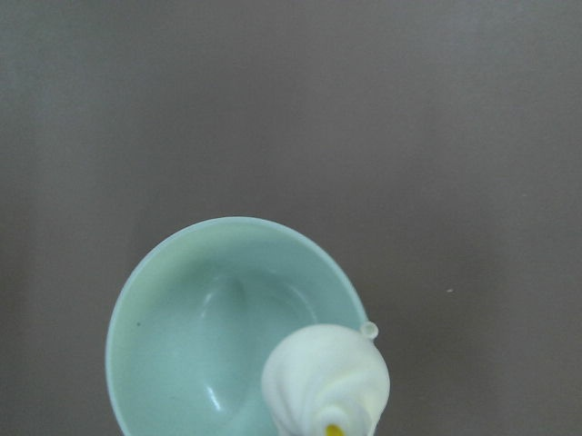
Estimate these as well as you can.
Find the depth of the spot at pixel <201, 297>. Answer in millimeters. 250 mm
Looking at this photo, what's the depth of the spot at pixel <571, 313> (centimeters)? 23.2 cm
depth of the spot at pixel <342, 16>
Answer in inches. 11.2 in
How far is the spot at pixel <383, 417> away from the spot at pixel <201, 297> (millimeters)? 128 mm
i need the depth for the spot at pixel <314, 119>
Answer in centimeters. 27.6 cm
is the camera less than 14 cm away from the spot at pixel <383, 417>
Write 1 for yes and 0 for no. 0
